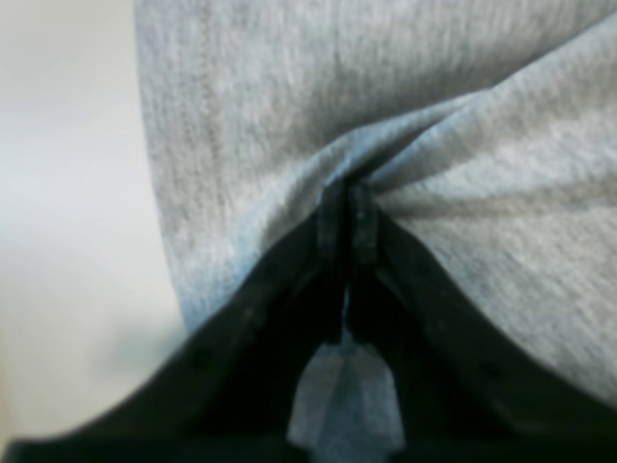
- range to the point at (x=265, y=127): 12.8 cm.
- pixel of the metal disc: Not found.
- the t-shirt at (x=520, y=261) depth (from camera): 10.8 cm.
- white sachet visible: No.
